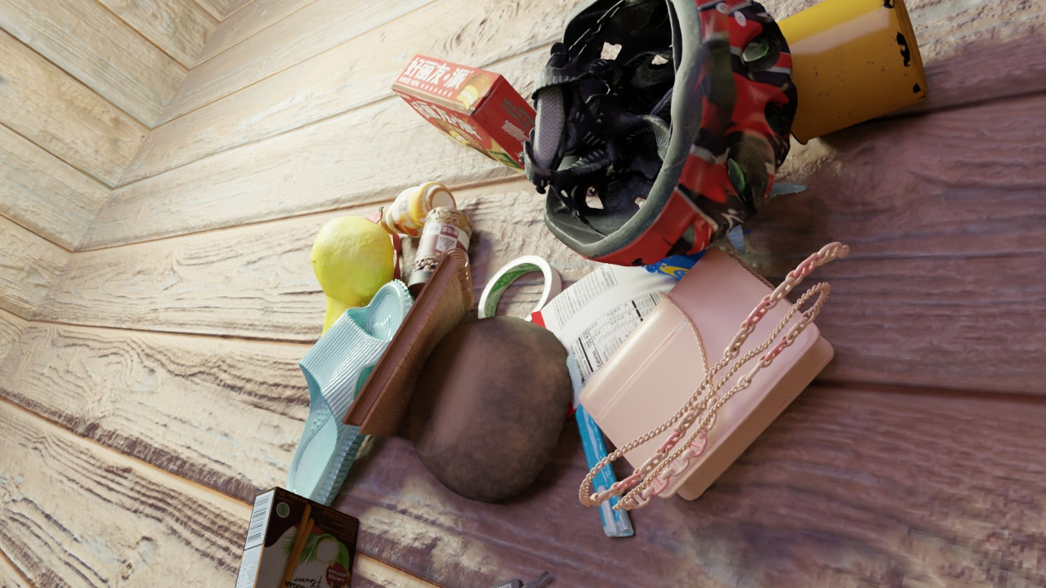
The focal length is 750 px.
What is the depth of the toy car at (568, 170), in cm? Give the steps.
Opposite edges: (524, 161), (610, 161)
Actual span ≈ 8.9 cm
Span in pixels = 610 − 524 = 86 px
Depth = focal length × actual span / span in pixels = 750 × 8.9 / 86 = 77.6 cm
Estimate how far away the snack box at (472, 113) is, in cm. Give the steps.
Opposite edges: (397, 77), (529, 138)
Actual span ≈ 17.6 cm
Span in pixels = √((529 − 397)² + (138 − 77)²) = 145 px
Depth = focal length × actual span / span in pixels = 750 × 17.6 / 145 = 91.0 cm
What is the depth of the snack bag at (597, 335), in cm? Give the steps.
Opposite edges: (676, 280), (573, 409)
Actual span ≈ 14.0 cm
Span in pixels = √((676 − 573)² + (409 − 280)²) = 165 px
Depth = focal length × actual span / span in pixels = 750 × 14.0 / 165 = 63.6 cm
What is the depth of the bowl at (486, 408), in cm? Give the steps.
Opposite edges: (522, 319), (457, 494)
Actual span ≈ 16.0 cm
Span in pixels = √((522 − 457)² + (494 − 319)²) = 187 px
Depth = focal length × actual span / span in pixels = 750 × 16.0 / 187 = 64.2 cm
